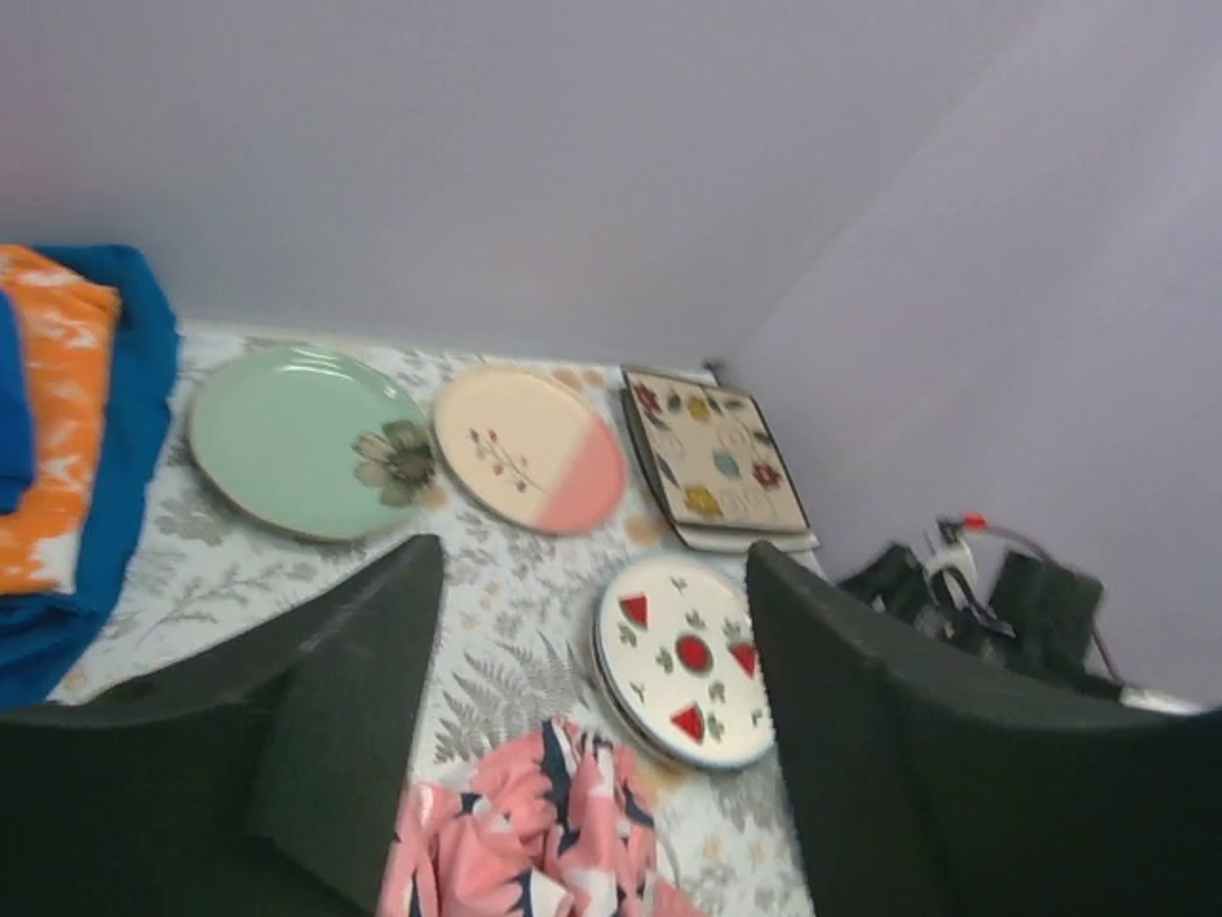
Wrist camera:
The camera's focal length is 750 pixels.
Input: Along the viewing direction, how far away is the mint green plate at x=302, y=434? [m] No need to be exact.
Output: 0.62 m
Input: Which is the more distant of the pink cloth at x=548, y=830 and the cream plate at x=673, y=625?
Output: the cream plate
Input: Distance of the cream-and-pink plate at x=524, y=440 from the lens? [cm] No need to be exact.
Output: 76 cm
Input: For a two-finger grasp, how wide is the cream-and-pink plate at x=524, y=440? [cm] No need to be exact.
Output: 21 cm
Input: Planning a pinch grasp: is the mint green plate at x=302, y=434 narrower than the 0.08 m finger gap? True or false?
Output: false
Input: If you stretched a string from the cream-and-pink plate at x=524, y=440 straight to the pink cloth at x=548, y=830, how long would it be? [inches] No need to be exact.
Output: 15 in
